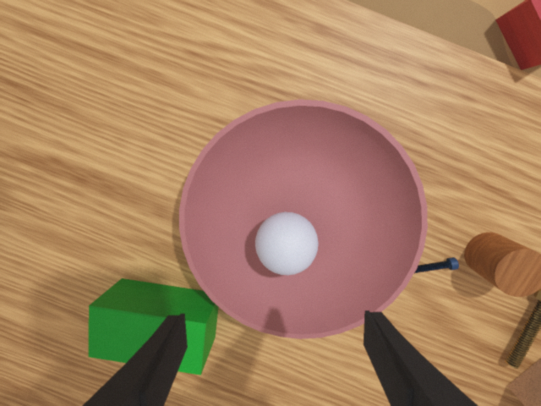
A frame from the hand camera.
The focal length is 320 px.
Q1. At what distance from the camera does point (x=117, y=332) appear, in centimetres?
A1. It's roughly 18.6 cm from the lens.

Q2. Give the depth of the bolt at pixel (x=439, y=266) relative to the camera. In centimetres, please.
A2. It's roughly 19.9 cm from the lens.

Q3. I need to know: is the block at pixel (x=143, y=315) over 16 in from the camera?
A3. no

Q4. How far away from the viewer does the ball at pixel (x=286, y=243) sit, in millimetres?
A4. Estimated at 167 mm.

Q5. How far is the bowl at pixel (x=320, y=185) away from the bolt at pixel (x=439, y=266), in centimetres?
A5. About 9.1 cm, straight-line.

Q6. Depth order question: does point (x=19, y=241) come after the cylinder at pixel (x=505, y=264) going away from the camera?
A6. yes

